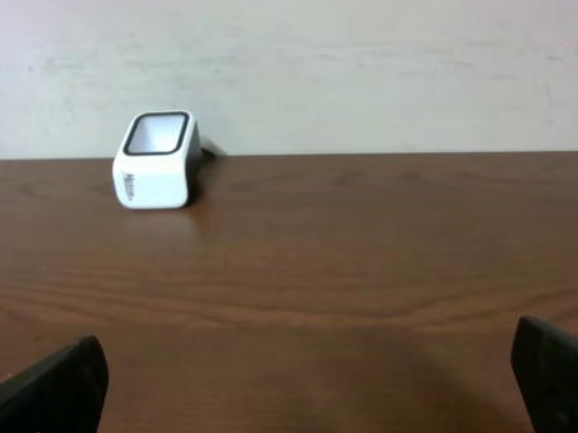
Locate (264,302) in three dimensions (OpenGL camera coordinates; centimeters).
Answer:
(-2.1, -7.3, -34.3)

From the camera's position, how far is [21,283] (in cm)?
38.5

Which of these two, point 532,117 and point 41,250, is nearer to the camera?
point 41,250

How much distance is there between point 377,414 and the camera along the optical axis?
252 millimetres

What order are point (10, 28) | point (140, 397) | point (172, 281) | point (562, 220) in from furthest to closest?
1. point (10, 28)
2. point (562, 220)
3. point (172, 281)
4. point (140, 397)

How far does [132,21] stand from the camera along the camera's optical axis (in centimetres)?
52.3

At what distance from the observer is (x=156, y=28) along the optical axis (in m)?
0.522

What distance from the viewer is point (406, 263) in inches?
14.71

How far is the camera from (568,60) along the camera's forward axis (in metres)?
0.483

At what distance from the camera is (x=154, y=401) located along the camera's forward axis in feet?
0.888

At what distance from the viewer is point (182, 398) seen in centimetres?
27.1

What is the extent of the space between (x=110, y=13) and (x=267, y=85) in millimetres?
220

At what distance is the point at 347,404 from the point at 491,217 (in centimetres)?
27.5

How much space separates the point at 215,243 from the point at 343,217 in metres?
0.142

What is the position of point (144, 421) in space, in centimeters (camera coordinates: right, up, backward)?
(-9.2, -13.1, -25.9)

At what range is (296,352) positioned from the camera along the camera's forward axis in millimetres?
298

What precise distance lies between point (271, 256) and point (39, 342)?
0.205 metres

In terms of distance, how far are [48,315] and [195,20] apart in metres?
0.381

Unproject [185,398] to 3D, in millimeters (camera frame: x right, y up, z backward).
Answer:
(-69, -122, -271)

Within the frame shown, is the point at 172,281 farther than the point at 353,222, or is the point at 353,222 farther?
the point at 353,222

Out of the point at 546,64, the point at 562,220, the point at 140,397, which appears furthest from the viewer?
the point at 546,64

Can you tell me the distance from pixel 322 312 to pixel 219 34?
0.382 m

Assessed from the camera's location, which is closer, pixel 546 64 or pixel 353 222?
pixel 353 222
